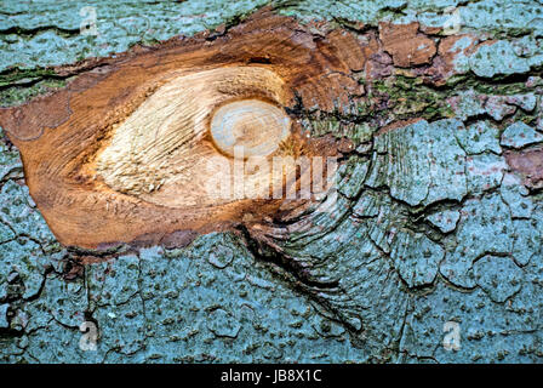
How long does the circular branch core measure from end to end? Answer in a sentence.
The longest measurement of the circular branch core is around 4.0 cm.

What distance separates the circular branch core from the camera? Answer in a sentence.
The camera is separated from the circular branch core by 32.2 cm.

